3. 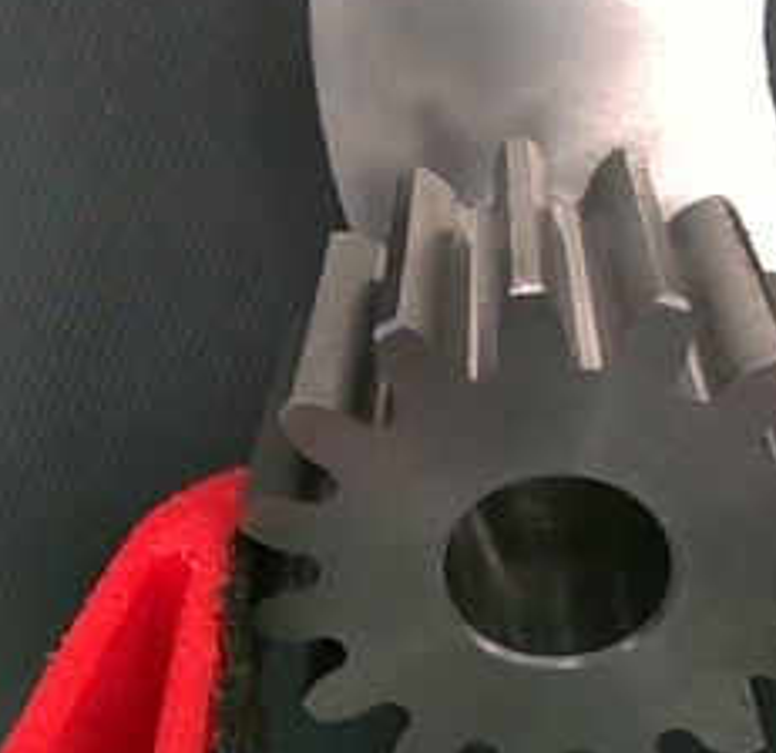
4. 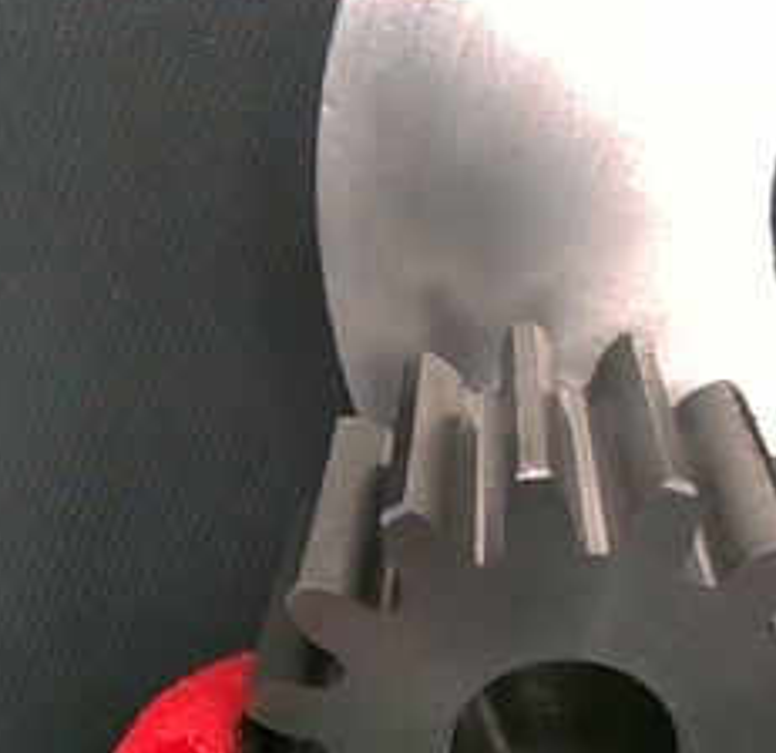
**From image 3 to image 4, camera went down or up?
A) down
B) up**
B

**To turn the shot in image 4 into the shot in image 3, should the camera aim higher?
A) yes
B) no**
B

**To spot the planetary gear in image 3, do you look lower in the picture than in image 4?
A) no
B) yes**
A

